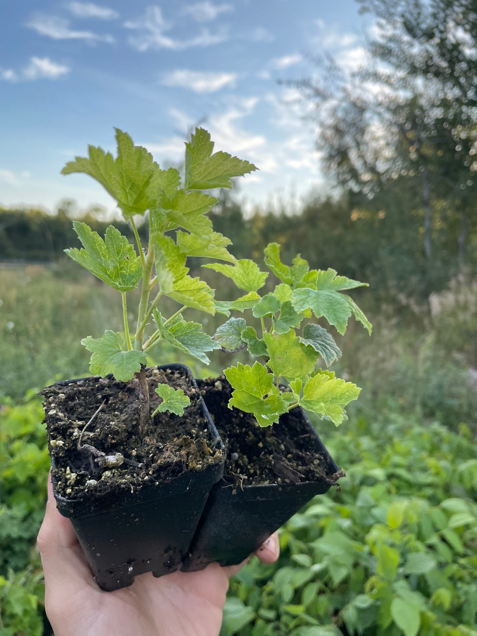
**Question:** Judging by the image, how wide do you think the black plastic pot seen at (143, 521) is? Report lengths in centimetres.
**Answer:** 9.6 cm

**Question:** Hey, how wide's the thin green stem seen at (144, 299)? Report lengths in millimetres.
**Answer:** 4 mm

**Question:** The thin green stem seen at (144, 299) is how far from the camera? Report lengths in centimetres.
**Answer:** 22.5 cm

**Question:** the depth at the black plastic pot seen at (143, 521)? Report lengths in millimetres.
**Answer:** 244 mm

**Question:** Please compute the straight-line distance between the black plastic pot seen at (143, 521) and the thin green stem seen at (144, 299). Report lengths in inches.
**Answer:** 4.5 in

